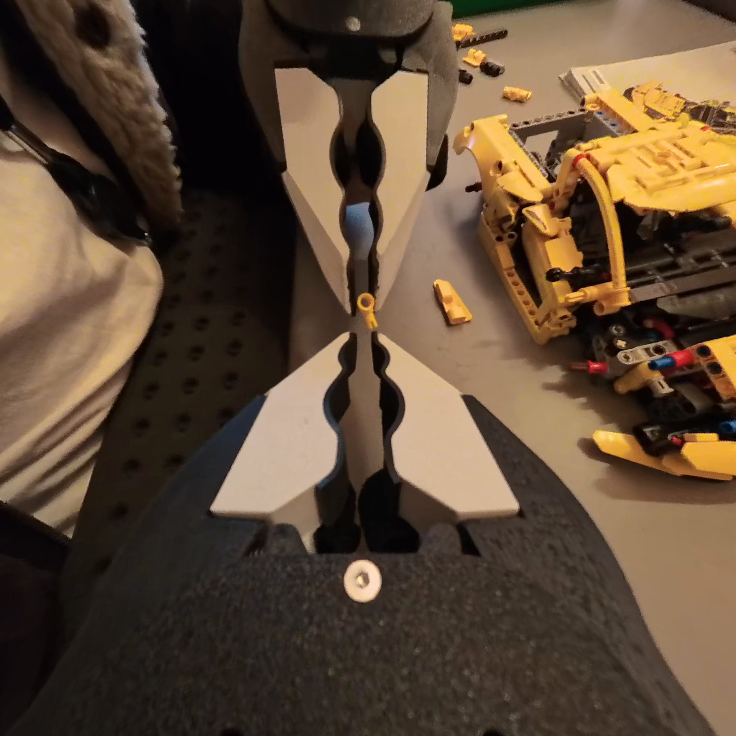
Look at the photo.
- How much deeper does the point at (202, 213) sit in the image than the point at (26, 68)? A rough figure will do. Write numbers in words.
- ten centimetres
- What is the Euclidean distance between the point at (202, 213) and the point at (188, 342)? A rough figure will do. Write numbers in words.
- twelve centimetres
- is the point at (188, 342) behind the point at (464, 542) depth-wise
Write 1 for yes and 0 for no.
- 1
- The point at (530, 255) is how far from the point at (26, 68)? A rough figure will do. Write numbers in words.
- twenty-seven centimetres
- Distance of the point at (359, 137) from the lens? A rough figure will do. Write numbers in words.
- sixteen centimetres
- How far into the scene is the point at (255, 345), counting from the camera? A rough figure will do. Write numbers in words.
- eighteen centimetres
